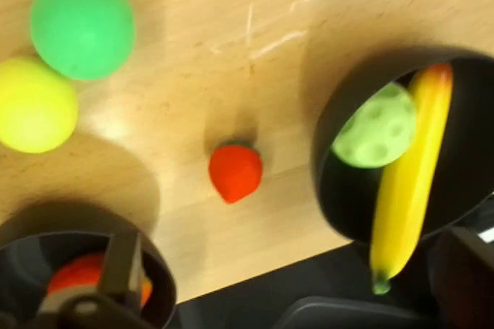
Query: Can I get the width of the small red strawberry at (236, 172)?
Result: ~4.2 cm
Query: is the pale green fruit at (375, 127) over 3 cm wide
Result: yep
Query: Can you measure the yellow banana at (409, 182) to the pale green fruit at (375, 127)?
Result: ~7.1 cm
